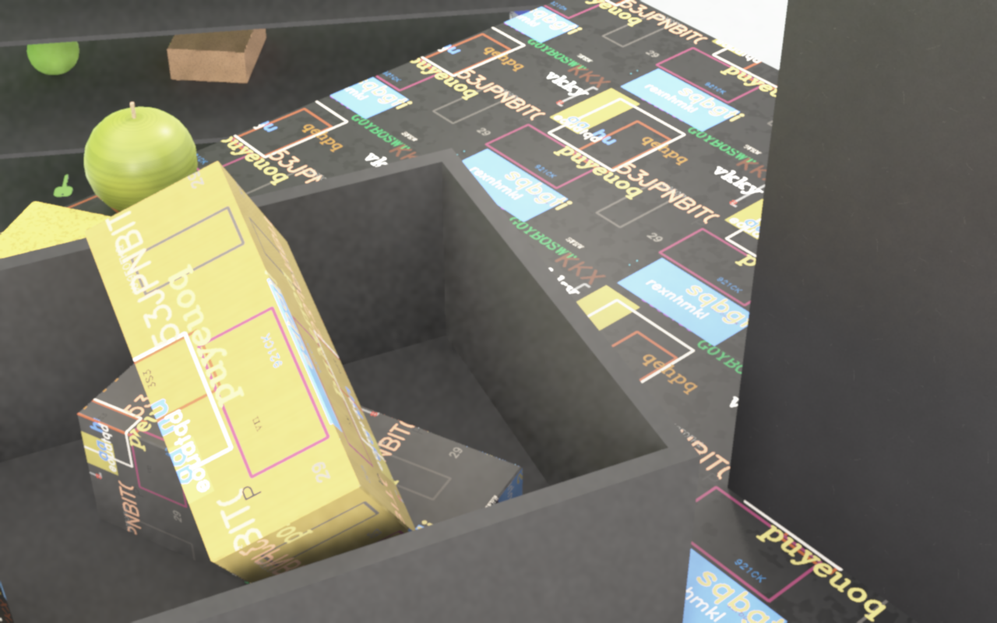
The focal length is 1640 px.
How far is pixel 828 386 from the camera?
0.75 meters

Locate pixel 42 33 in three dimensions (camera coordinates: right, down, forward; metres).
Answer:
(-0.577, -0.352, 2.079)

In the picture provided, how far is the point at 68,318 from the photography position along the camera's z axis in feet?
2.67

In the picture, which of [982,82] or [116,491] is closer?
[982,82]

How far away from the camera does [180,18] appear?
6.926 ft

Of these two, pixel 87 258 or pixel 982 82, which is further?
pixel 87 258

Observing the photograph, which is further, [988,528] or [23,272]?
[23,272]

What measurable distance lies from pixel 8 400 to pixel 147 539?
103 mm

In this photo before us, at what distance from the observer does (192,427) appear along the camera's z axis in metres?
0.65

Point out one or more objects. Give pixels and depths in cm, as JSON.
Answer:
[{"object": "box", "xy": [244, 380], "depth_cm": 65.6}]

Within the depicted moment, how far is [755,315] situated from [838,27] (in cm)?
16.1

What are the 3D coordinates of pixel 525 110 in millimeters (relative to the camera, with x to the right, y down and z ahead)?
(18, -138, 1128)

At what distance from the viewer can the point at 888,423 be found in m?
0.73

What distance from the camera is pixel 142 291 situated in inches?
26.80

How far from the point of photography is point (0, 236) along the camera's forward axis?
3.178ft

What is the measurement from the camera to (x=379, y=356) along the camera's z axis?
0.92 meters

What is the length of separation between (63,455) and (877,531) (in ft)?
1.35

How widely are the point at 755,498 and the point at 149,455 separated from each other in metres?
0.30
